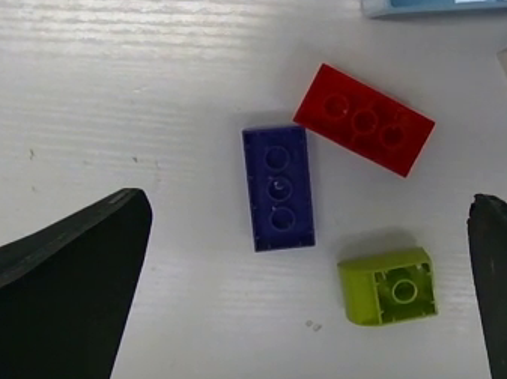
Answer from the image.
1. Is the right half of the image free of the legos?
No
2. To push the legos off the farther of the photo's left and right edges, which side of it do I poke, right or left?
Right
